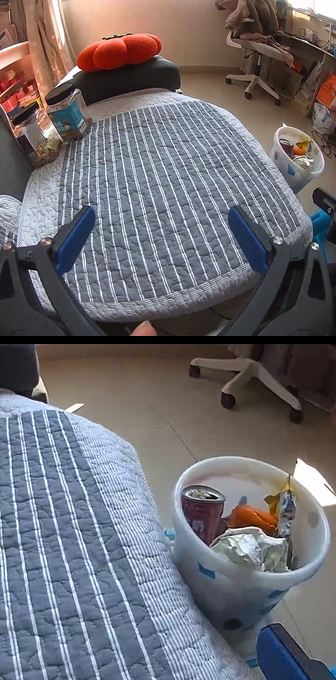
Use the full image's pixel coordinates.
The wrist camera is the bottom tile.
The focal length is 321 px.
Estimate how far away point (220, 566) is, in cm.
28.2
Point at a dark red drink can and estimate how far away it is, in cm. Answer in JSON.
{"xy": [202, 509], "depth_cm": 31.7}
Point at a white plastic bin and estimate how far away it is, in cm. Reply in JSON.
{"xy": [233, 592], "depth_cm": 31.3}
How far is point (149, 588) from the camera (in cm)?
29.8
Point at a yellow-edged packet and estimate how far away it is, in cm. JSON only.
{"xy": [286, 506], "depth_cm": 33.0}
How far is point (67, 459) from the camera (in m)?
0.42
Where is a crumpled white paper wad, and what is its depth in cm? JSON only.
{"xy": [248, 553], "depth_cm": 26.9}
